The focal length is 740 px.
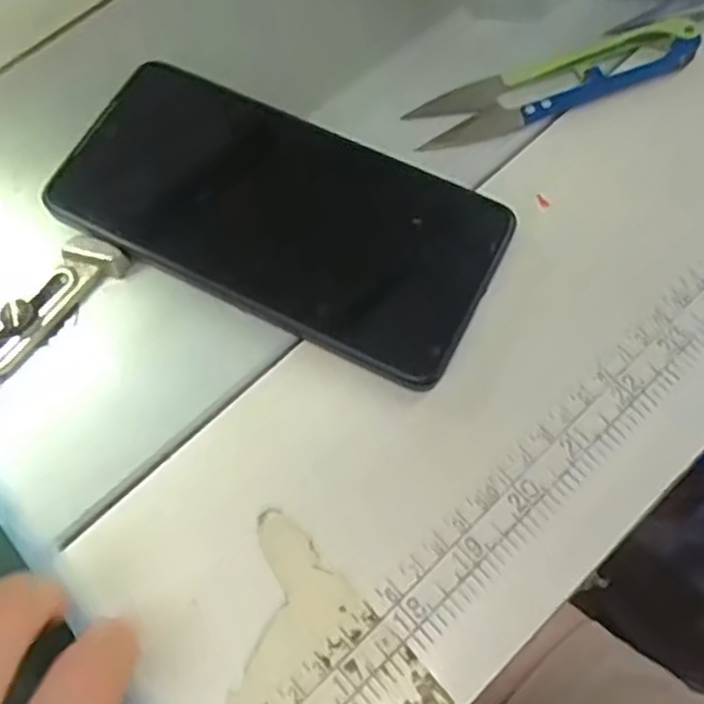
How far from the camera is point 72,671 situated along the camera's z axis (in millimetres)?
183

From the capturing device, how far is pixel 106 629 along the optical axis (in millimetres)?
196

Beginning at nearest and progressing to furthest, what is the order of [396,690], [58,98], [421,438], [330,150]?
[396,690] → [421,438] → [330,150] → [58,98]

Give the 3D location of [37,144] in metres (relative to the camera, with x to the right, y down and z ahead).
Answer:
(-0.127, -0.084, 0.297)

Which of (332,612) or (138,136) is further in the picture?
(138,136)

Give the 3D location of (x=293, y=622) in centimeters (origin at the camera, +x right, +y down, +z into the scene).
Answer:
(-1.8, 8.4, 22.9)

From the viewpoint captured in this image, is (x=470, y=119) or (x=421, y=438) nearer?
(x=421, y=438)

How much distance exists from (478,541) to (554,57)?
19.4 centimetres

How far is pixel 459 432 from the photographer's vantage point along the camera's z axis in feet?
0.815

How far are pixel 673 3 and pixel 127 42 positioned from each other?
22.5 centimetres

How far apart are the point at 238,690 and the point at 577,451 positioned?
0.431ft

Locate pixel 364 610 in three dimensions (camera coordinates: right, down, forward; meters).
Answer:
(0.004, 0.080, 0.229)

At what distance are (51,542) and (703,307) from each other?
0.235 meters

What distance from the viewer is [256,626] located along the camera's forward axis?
229mm

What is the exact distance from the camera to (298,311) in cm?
25.5

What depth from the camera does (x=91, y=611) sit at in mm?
228

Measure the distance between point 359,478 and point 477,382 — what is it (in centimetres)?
5.2

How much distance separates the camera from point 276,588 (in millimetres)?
233

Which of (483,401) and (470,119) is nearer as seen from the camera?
(483,401)

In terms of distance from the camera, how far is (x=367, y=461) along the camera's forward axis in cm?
24.6

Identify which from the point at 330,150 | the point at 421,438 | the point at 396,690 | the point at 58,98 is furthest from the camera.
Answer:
the point at 58,98

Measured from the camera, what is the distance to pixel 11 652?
0.172 meters

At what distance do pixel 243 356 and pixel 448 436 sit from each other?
0.077m
